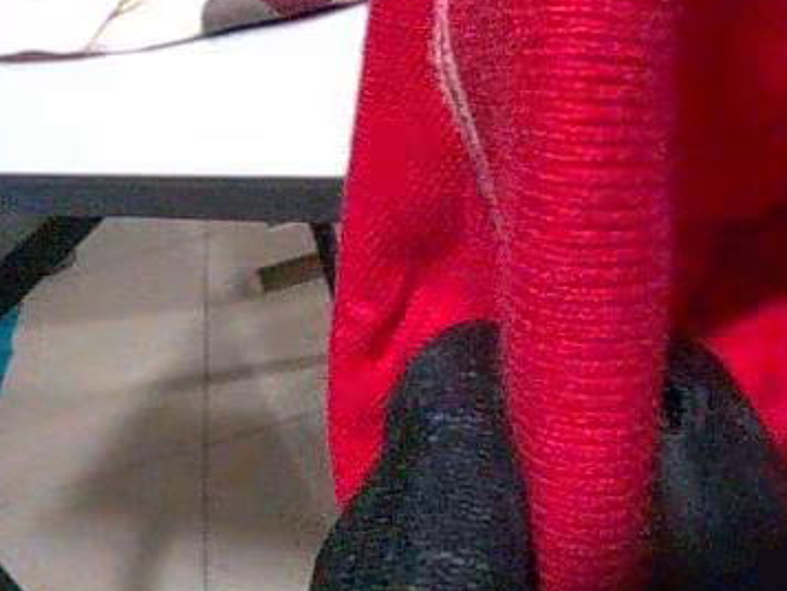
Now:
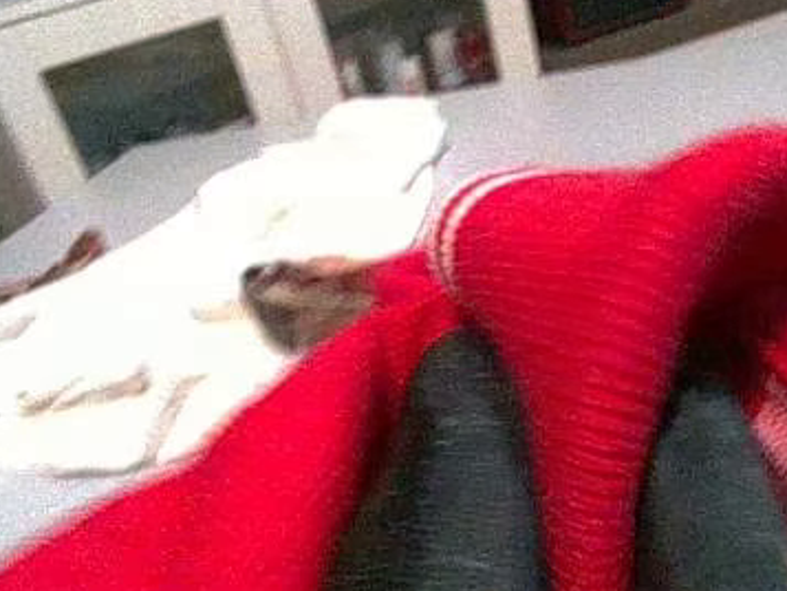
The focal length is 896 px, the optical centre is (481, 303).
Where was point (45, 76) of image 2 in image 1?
out of view
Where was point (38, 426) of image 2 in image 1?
out of view
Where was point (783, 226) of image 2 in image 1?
on the gripper
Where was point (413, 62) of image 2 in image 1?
out of view
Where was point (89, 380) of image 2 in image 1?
out of view
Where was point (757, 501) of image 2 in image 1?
on the gripper
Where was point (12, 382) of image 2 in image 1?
out of view
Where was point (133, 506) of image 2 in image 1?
on the gripper
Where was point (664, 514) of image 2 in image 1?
on the gripper
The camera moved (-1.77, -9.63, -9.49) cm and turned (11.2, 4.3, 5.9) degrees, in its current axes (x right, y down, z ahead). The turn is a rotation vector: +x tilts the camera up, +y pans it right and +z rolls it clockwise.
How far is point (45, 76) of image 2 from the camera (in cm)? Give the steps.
Same point in image 1: out of view, so can't triangulate
Depth by eye ≈ 107.9 cm
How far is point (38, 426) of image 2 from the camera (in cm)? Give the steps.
Same point in image 1: out of view, so can't triangulate
Depth by eye ≈ 48.7 cm
